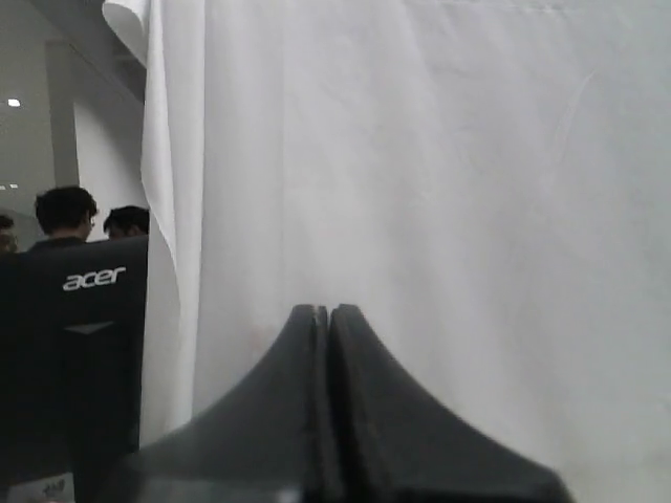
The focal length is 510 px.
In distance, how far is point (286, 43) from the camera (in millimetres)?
753

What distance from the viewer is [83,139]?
12.703ft

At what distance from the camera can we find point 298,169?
2.376 ft

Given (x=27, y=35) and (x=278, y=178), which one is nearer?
(x=278, y=178)

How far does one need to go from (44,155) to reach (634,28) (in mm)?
3949

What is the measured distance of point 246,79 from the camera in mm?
720

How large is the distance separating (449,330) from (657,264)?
1.022ft

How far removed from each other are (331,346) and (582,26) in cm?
83.9

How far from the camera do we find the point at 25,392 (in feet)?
2.600

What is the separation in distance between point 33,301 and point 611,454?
2.923 ft

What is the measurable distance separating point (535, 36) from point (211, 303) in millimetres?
606

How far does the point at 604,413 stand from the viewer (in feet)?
2.317

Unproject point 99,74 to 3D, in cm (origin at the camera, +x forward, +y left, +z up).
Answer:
(428.8, 193.0, 126.2)

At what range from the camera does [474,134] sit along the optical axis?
752 millimetres

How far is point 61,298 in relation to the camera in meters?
0.840

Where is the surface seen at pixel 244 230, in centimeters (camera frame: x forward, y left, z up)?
(68.2, 11.7, -0.2)

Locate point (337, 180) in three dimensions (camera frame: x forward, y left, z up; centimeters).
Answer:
(72.7, -0.5, 6.7)

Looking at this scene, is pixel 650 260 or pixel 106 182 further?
pixel 106 182

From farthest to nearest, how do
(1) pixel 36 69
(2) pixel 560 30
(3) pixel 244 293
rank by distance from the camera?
(1) pixel 36 69 > (2) pixel 560 30 > (3) pixel 244 293

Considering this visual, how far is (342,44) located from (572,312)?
504 millimetres

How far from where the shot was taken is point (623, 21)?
30.86 inches

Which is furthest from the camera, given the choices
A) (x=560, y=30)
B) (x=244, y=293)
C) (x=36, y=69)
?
(x=36, y=69)

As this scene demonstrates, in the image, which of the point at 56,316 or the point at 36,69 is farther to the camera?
the point at 36,69
